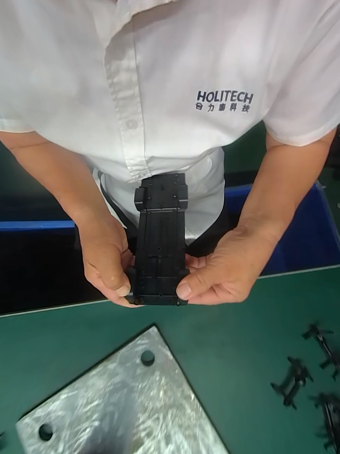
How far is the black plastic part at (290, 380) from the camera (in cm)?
23.3
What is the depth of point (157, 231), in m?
0.242
